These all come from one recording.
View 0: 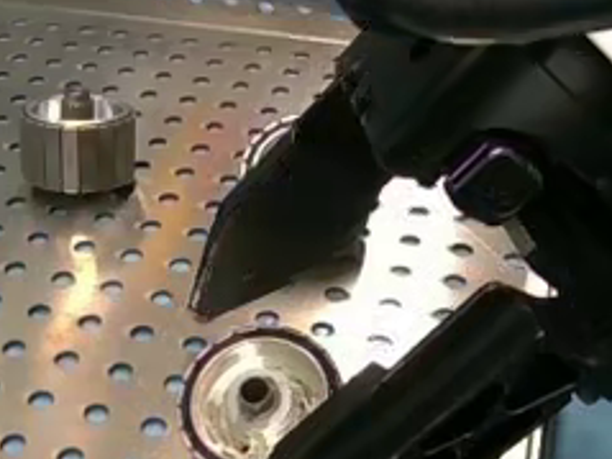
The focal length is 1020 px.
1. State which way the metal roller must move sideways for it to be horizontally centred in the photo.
Right.
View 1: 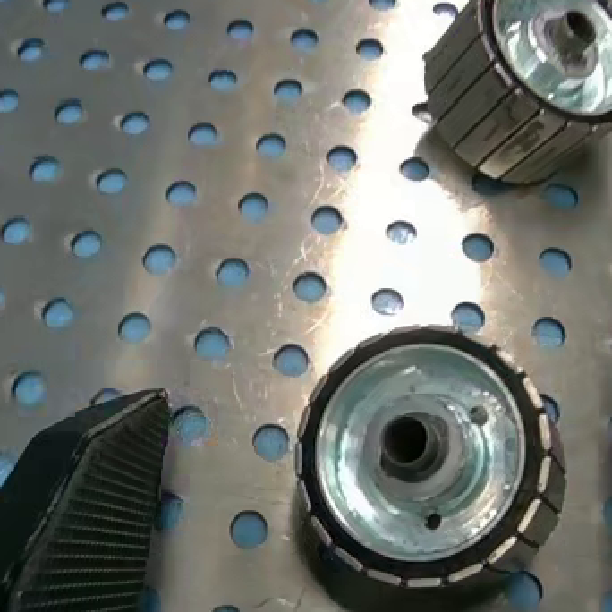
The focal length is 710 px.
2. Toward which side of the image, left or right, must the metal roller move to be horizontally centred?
Left.
